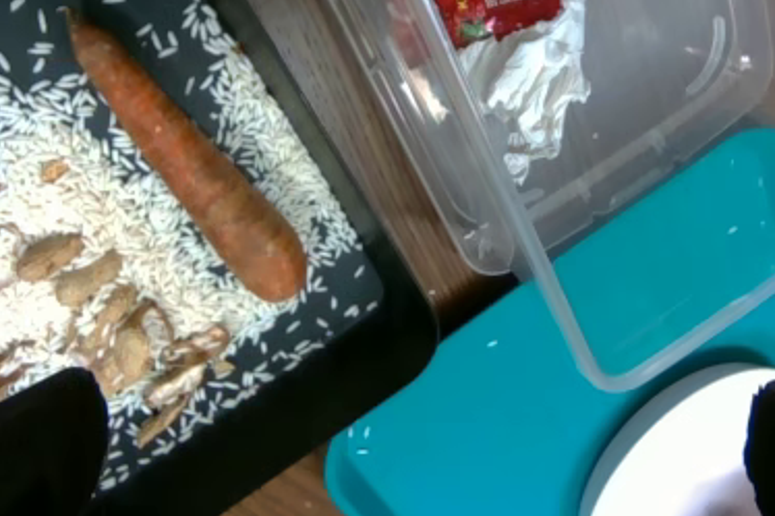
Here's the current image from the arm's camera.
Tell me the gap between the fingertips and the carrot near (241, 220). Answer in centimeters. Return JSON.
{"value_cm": 16.4}
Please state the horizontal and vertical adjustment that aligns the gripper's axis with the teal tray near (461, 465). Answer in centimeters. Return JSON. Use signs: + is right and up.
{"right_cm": 1.8, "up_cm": -23.4}
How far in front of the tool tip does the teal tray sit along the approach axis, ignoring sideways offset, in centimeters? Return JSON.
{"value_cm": 18.6}
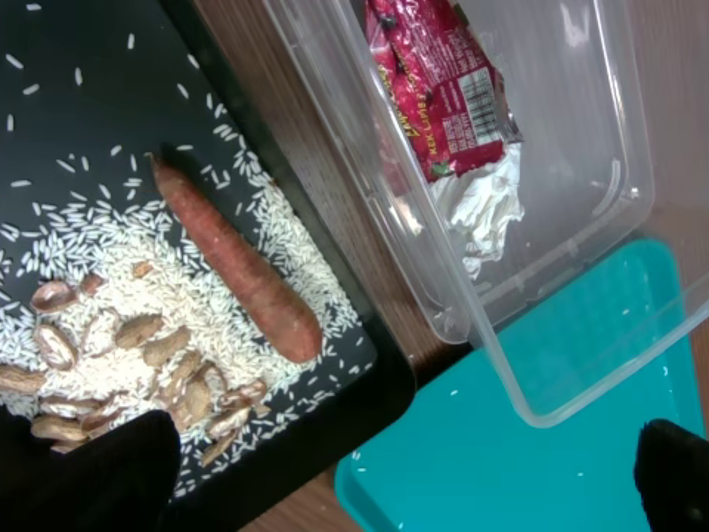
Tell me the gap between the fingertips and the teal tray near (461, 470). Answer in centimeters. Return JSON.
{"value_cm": 30.9}
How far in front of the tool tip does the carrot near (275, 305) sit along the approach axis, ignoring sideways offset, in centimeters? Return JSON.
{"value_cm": 14.0}
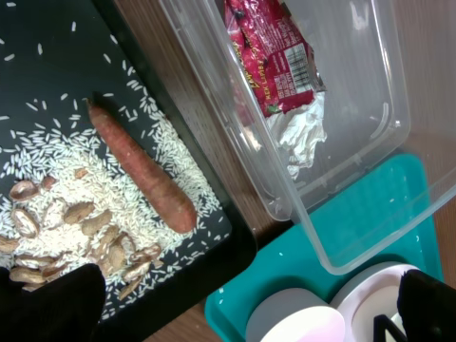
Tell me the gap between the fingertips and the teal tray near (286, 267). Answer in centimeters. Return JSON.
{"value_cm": 27.4}
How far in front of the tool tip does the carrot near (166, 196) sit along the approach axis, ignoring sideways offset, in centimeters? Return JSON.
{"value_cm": 14.0}
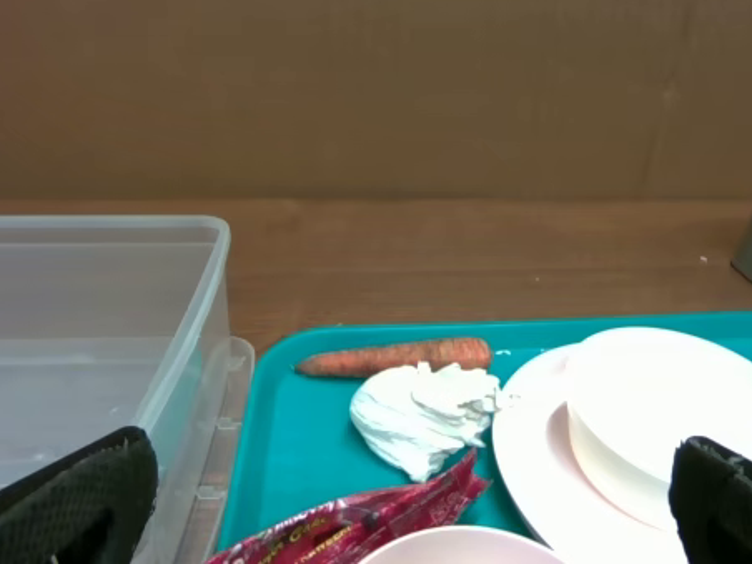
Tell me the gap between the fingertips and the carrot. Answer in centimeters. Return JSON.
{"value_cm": 25.8}
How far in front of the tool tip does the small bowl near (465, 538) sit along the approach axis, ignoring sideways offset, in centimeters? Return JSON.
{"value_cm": 7.3}
